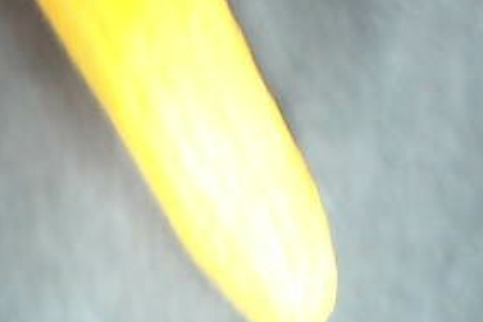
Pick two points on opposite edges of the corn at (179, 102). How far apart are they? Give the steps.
True size: about 3.9 cm
Edges: (120, 139), (253, 58)
Size in pixels = sqrt((253 - 120)^2 + (139 - 58)^2) = 156 px
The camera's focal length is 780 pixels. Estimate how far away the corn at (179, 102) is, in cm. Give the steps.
Depth = focal length * true size / size in pixels = 780 * 3.9 / 156 = 19.5 cm
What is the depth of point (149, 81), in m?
0.184
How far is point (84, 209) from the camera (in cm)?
22.4
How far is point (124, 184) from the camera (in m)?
0.226
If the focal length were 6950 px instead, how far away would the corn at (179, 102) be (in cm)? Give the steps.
Depth = focal length * true size / size in pixels = 6950 * 3.9 / 156 = 173.8 cm
